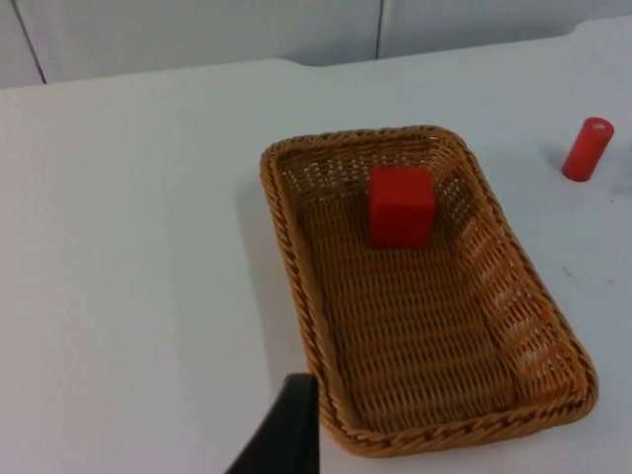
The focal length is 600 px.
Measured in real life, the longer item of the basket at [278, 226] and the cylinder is the basket.
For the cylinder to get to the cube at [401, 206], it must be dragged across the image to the left.
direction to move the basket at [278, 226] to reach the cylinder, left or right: right
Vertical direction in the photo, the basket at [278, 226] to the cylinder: up.
